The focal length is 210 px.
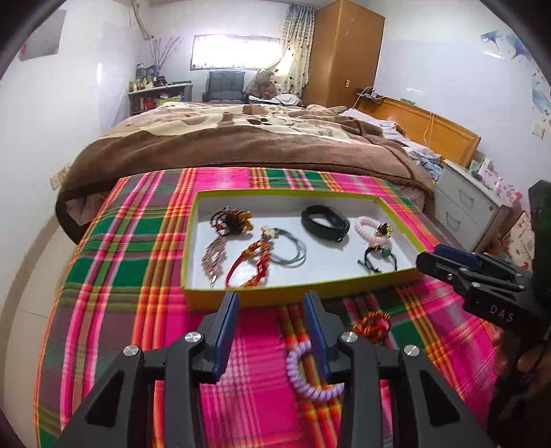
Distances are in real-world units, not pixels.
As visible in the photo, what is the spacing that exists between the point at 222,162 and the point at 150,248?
19.20 inches

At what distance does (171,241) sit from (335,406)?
235mm

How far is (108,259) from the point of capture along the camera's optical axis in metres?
0.19

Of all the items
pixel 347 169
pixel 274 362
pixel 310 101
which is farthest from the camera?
pixel 310 101

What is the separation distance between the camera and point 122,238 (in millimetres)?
216

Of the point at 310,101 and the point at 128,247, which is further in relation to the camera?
the point at 310,101

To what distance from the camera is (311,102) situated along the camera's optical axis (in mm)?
2327

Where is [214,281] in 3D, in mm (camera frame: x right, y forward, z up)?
(-58, 191, -54)

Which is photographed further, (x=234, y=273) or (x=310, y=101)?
(x=310, y=101)

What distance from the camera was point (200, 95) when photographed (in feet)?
7.62

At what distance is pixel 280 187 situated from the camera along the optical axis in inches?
14.14

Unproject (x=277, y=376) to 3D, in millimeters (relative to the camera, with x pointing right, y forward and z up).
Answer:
(2, 130, -113)

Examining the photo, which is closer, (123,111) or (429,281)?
(429,281)

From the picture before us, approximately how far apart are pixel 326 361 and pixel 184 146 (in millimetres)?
733

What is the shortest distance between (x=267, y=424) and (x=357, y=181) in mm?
450

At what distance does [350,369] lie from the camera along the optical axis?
5.9 cm

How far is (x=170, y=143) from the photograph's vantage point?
621mm

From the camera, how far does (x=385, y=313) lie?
0.17m

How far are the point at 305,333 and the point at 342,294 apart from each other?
5.5 cm

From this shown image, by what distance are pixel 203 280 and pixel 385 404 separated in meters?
0.20

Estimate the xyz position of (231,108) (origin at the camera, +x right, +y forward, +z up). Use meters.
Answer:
(-0.288, 1.252, 0.777)

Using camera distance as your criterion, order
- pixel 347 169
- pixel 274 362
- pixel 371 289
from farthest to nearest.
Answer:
1. pixel 347 169
2. pixel 371 289
3. pixel 274 362

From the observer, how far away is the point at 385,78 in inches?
65.49
